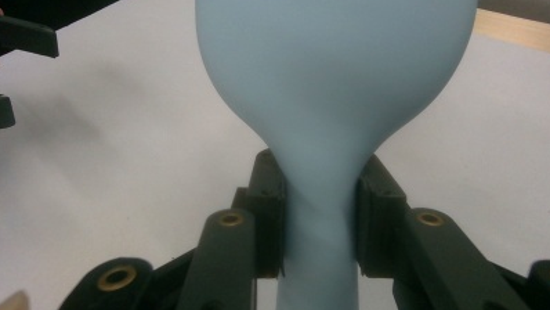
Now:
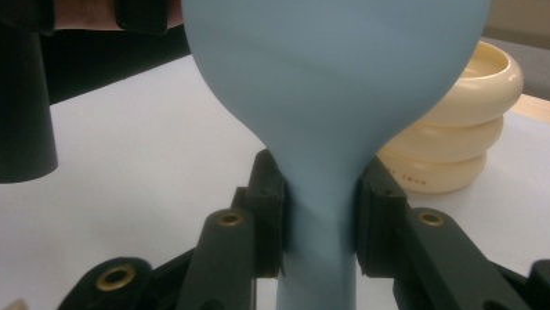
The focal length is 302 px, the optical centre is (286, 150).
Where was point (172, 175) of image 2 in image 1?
[116, 113]
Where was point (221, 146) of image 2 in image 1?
[162, 82]
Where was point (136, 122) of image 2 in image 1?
[80, 67]
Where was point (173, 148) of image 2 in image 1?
[117, 89]
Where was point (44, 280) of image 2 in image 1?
[8, 210]
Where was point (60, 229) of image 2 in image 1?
[16, 169]
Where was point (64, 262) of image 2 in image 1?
[23, 195]
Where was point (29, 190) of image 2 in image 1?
out of view
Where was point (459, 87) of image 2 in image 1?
hidden
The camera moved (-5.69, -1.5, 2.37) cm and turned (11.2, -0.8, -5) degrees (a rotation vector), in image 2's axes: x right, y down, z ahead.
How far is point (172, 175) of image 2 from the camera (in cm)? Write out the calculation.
In image 1: (116, 113)
Lens distortion: small
Without the rotation = (116, 113) rotated by (-11.2, 0.8, 5) degrees = (124, 158)
Shift in x = 124 − 172 = -48 px
Pixels from centre = 124 − 286 = -162 px
Depth = (focal length × move right − pixels from centre × move ahead) / shift = (302 × (-5.69) − (-162) × 2.37) / (-48) = (-1718.38 − (-383.94)) / (-48) = -1334.44 / (-48) = 27.8 cm
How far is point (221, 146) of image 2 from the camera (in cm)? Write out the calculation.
In image 1: (162, 82)
Lens distortion: small
Without the rotation = (162, 82) rotated by (-11.2, 0.8, 5) degrees = (174, 132)
Shift in x = 174 − 221 = -47 px
Pixels from centre = 174 − 286 = -112 px
Depth = (focal length × move right − pixels from centre × move ahead) / shift = (302 × (-5.69) − (-112) × 2.37) / (-47) = (-1718.38 − (-265.44)) / (-47) = -1452.94 / (-47) = 30.9 cm
